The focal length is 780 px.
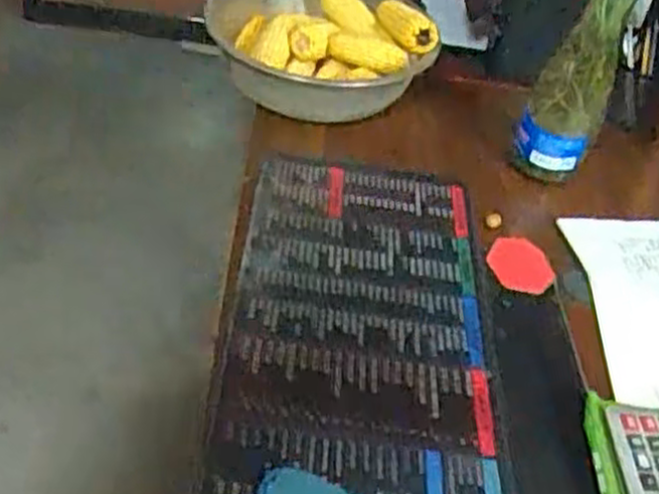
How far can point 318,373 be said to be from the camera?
0.80m

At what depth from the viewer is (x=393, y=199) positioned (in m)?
1.03

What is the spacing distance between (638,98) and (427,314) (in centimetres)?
58.0

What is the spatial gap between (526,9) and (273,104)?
19.25 inches

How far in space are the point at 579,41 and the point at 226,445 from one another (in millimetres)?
656

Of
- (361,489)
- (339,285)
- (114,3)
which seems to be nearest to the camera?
(361,489)

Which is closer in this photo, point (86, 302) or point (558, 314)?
point (558, 314)

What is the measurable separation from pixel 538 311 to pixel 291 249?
0.30 m

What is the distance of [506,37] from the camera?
1.29 meters

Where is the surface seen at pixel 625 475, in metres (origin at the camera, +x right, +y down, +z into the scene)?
(0.268, 0.205, 0.759)

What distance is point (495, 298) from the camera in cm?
95.0

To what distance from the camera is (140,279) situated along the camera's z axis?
1975 millimetres

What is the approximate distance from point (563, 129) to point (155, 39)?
1.51 metres

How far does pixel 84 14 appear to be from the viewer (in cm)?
234.4

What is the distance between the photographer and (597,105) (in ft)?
3.35

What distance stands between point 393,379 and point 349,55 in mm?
512

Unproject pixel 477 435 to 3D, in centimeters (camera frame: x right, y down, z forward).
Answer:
(14.2, 18.0, 79.4)

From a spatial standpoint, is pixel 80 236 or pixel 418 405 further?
pixel 80 236

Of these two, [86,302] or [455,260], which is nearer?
[455,260]

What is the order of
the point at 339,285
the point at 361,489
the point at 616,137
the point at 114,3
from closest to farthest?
the point at 361,489, the point at 339,285, the point at 616,137, the point at 114,3

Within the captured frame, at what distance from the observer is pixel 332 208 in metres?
1.01

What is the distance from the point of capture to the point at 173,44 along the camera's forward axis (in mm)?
2240

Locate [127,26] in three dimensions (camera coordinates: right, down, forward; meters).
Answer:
(-0.633, -0.687, 2.328)
